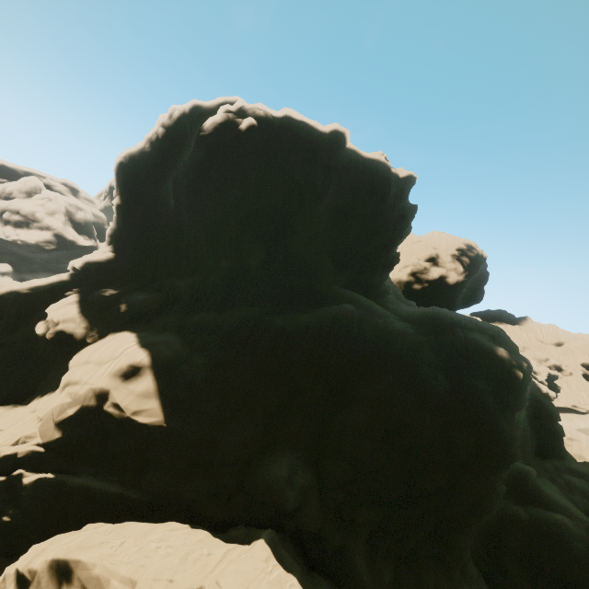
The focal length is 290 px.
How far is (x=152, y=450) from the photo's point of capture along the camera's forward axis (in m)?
20.3

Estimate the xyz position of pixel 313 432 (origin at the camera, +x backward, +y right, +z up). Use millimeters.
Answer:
(-24438, 1566, -11417)

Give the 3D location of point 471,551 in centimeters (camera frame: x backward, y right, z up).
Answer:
(-2377, 1430, -2076)

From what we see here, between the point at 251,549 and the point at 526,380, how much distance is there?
2440cm

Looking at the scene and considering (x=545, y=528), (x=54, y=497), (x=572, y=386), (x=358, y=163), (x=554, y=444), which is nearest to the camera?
(x=54, y=497)

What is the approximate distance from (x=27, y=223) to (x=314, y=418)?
86.8m

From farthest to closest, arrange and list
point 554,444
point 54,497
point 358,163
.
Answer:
point 554,444 → point 358,163 → point 54,497

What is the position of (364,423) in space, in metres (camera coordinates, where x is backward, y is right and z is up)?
(-22.67, 5.42, -9.95)

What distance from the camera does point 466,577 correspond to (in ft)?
69.2

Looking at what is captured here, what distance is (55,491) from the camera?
1866 centimetres

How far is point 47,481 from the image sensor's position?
18.6m

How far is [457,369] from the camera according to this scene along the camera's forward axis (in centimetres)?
2448

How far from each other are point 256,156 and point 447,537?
34311 mm

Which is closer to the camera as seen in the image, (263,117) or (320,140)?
(263,117)

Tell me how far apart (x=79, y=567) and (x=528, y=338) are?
3868 inches

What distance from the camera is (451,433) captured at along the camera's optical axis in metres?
21.4

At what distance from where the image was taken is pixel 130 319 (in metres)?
28.0

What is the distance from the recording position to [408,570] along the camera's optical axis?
2053cm

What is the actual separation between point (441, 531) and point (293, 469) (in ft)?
38.2

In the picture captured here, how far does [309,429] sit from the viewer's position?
24531mm

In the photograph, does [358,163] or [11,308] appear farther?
[358,163]

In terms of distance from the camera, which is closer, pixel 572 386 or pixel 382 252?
pixel 382 252

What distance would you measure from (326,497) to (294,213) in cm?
2462
